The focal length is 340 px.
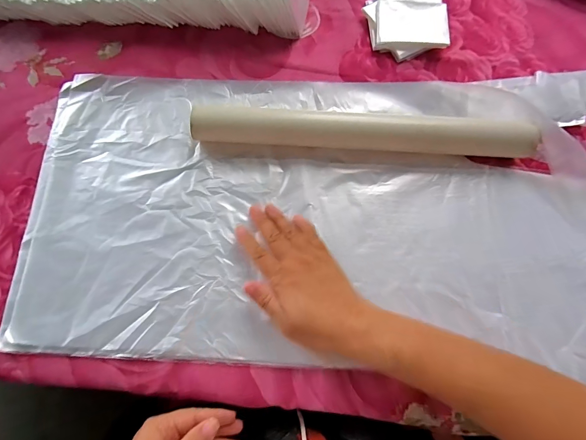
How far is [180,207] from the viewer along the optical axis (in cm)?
36.0

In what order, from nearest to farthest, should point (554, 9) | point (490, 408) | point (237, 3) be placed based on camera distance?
point (490, 408) → point (237, 3) → point (554, 9)

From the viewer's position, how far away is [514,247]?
36.8cm

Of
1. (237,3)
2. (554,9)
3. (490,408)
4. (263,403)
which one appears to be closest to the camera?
(490,408)

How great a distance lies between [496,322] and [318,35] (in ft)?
1.221

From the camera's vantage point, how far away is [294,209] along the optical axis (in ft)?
1.206

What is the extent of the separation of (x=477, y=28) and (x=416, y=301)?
0.346 metres

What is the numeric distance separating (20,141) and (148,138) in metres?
0.151

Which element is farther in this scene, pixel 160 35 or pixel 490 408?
pixel 160 35

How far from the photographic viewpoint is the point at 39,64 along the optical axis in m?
0.384

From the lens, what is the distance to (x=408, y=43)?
401 millimetres

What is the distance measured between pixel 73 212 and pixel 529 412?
43.4 centimetres

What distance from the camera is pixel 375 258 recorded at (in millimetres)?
360

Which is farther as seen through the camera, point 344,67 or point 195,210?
point 344,67

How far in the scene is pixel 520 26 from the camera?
429mm

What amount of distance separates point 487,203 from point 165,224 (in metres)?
0.340

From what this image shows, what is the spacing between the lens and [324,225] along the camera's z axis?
365 mm

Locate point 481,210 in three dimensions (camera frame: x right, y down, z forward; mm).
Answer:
(192, -12, 373)

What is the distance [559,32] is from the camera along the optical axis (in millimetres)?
427

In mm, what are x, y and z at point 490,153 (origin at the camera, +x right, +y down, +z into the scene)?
(207, -73, 377)

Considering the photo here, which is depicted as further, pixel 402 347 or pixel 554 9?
pixel 554 9

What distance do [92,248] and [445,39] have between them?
464 millimetres

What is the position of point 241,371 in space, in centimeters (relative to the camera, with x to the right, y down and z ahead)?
(-5.2, 14.3, 33.5)
